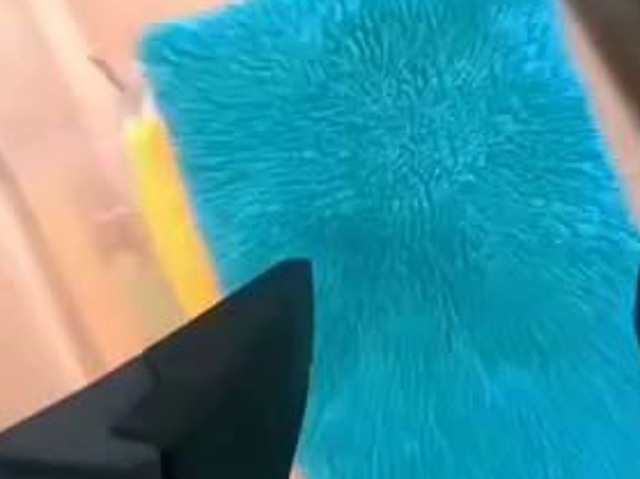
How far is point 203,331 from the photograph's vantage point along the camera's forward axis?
0.279 ft

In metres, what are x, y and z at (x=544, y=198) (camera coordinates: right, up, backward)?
(0.045, 0.008, -0.143)

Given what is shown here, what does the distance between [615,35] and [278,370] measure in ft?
0.588

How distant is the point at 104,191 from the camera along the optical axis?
22.1cm

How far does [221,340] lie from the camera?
0.082 m

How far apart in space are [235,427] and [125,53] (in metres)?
0.174

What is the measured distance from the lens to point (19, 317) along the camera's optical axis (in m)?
0.218

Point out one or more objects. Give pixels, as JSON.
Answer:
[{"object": "teal towel", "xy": [418, 179]}]

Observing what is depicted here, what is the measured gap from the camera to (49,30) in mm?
227

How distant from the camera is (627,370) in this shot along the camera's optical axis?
13.9 centimetres

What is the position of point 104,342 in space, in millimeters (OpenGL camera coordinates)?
(-58, -28, -216)

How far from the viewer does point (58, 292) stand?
218 mm

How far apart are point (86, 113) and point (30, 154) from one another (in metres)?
0.019

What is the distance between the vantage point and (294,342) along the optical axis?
0.317 feet

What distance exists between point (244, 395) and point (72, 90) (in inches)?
6.72
